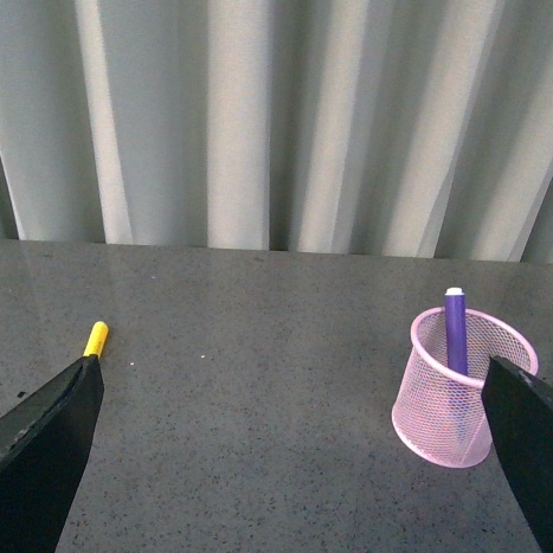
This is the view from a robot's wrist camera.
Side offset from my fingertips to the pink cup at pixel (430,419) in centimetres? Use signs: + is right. 13.4
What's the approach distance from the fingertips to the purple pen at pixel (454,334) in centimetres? 21.9
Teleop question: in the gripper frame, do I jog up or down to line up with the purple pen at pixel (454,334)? down
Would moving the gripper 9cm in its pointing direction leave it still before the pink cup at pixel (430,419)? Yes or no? Yes
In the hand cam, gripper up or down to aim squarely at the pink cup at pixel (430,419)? down
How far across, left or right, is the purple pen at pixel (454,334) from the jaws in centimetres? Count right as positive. 15.5
